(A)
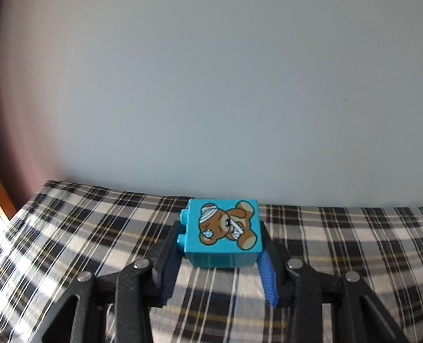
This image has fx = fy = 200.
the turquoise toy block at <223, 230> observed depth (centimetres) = 9.2
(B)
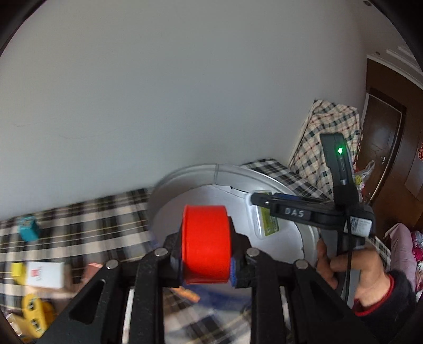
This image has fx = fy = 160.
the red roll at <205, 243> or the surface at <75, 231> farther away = surface at <75, 231>
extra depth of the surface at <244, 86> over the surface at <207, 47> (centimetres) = 10.1
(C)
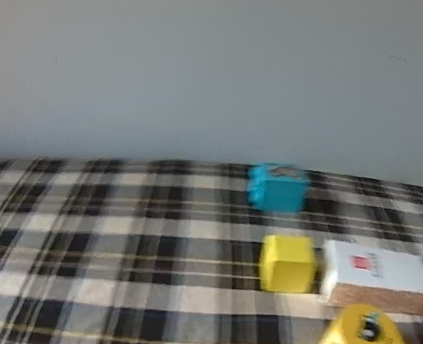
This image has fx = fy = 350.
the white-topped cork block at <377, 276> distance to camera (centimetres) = 19.7
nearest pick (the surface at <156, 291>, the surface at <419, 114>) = surface at <156, 291>
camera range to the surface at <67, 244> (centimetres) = 24.2
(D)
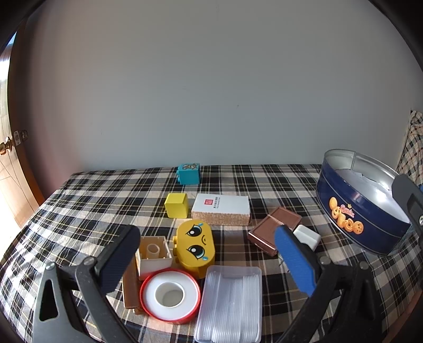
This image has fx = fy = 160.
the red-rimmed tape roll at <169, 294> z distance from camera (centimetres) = 12.9
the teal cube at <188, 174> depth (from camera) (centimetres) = 29.7
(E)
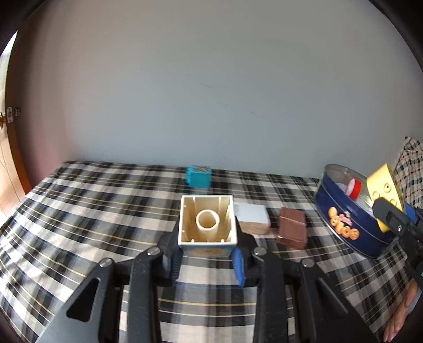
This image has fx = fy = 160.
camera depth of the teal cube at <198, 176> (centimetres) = 28.8
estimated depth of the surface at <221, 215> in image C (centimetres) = 28.2
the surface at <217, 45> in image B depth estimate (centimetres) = 24.1
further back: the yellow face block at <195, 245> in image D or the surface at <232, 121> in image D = surface at <232, 121> in image D
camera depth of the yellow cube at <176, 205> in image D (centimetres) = 21.9
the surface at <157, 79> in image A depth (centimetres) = 20.4
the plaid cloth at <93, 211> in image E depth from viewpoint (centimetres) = 20.7
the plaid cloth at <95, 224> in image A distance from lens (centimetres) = 20.9
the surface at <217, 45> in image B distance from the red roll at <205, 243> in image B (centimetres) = 34.7
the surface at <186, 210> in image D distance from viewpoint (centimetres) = 22.4
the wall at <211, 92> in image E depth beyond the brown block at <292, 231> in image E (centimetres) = 10.9
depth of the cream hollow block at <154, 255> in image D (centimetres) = 13.1
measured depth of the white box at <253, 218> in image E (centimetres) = 20.2
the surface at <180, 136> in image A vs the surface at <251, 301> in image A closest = surface at <251, 301> in image A
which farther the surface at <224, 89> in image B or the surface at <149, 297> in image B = surface at <224, 89> in image B
